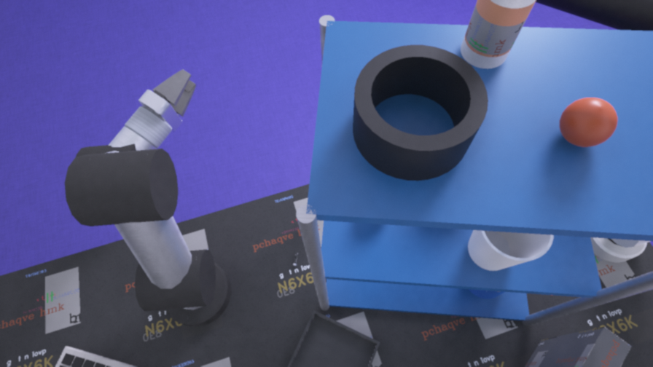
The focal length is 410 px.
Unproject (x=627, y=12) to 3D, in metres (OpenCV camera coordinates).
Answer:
(0.375, -0.213, 0.505)

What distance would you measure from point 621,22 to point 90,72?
1905mm

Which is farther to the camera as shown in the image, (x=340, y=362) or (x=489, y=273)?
(x=340, y=362)

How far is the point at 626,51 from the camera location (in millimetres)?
387

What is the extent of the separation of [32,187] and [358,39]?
5.272 ft

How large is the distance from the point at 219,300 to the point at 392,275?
33.1 cm

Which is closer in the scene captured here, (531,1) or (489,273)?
(531,1)

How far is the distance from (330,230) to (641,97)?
0.36 m

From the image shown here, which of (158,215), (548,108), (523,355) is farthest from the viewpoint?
(523,355)

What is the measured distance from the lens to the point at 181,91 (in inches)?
29.05

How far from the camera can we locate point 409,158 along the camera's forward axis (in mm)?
302

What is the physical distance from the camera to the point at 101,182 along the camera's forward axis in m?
0.45

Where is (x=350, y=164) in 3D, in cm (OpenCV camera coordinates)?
(2.1, -1.6, 34.2)

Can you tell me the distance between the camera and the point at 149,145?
0.72m

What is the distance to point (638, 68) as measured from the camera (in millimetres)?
377

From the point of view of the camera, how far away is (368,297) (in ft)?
2.32

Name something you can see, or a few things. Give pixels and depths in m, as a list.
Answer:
- ball [588,121]: 0.312 m

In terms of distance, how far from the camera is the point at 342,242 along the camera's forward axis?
53.2 cm
